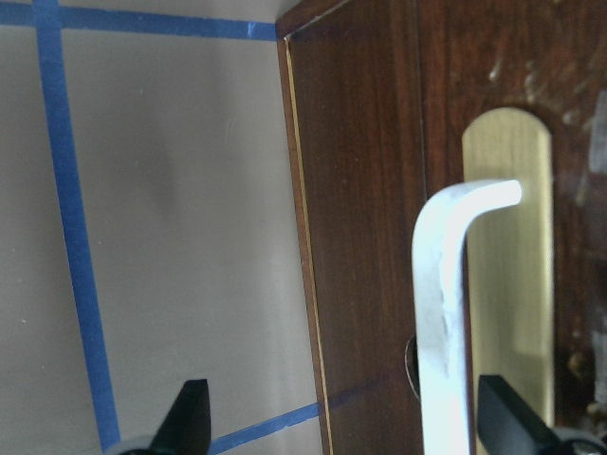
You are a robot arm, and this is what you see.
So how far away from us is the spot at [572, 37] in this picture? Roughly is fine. 11 cm.
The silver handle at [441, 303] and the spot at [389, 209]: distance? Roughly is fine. 8 cm.
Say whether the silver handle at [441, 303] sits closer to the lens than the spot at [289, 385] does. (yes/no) Yes.
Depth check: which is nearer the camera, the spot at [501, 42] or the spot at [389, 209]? The spot at [501, 42].
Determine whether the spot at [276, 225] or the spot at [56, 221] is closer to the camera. The spot at [56, 221].
